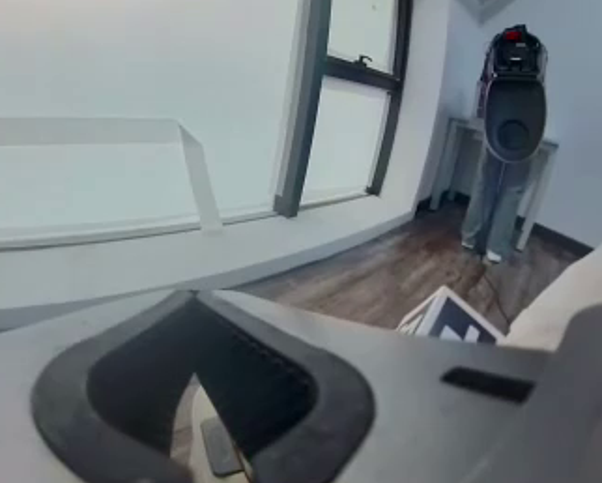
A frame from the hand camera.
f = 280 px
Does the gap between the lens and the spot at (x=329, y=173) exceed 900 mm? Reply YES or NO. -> YES
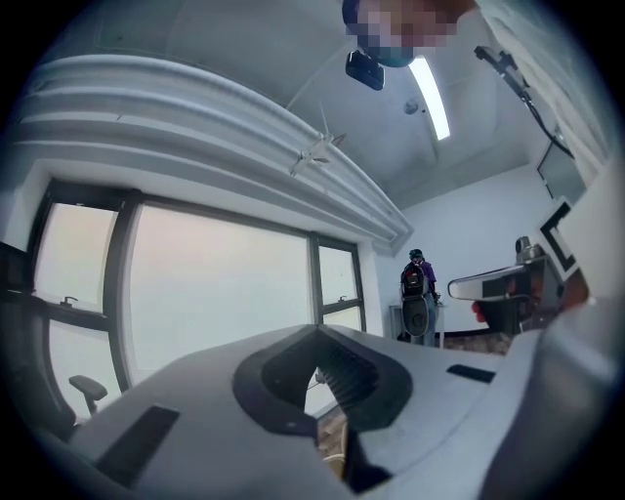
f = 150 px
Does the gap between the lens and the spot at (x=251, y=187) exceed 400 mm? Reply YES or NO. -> YES
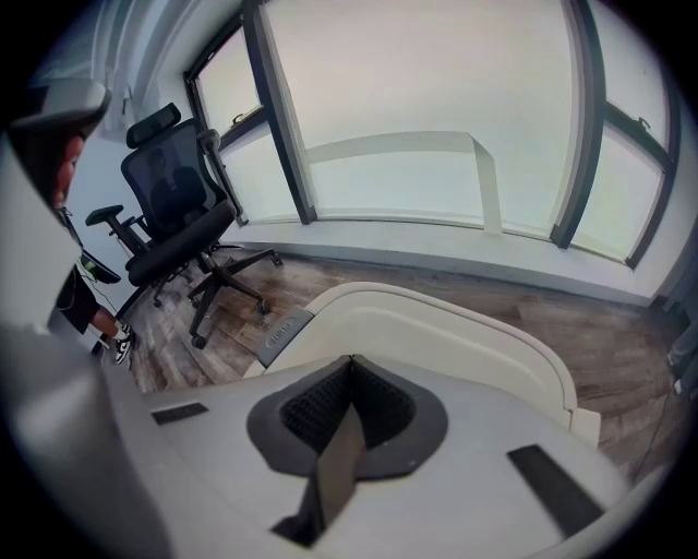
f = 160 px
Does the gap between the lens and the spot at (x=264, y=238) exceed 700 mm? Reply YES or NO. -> YES
